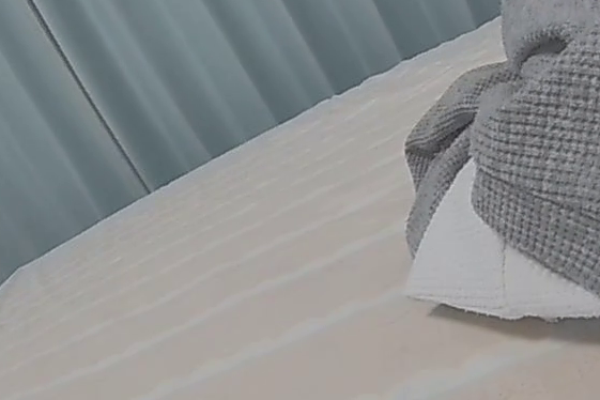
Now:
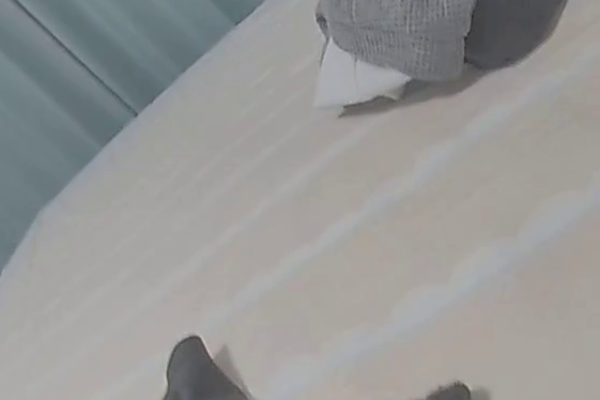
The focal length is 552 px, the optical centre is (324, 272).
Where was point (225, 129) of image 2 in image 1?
[245, 259]
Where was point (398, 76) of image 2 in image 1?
[592, 303]
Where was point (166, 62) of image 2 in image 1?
[194, 147]
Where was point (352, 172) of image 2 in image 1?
out of view
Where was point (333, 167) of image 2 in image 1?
out of view
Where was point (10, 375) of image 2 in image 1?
out of view
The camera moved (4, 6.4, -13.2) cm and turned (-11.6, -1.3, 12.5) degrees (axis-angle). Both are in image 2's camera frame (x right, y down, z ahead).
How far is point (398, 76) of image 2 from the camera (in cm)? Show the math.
Same point in image 1: (592, 303)
Lens distortion: too large to triangulate
Depth by eye ≈ 28.1 cm
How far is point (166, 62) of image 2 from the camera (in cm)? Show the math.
Same point in image 1: (194, 147)
Lens distortion: too large to triangulate
Depth by eye ≈ 151.7 cm
